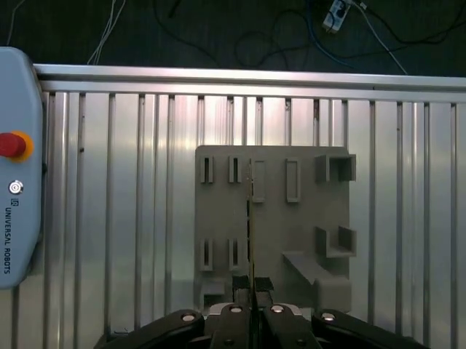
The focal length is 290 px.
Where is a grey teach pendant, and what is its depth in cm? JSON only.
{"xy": [14, 167], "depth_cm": 34.5}
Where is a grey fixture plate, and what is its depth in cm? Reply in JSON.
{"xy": [218, 211], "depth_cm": 38.1}
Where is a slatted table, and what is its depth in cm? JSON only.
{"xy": [131, 219], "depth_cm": 38.3}
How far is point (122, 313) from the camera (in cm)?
38.0
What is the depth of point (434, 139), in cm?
40.2
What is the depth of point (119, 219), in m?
0.383
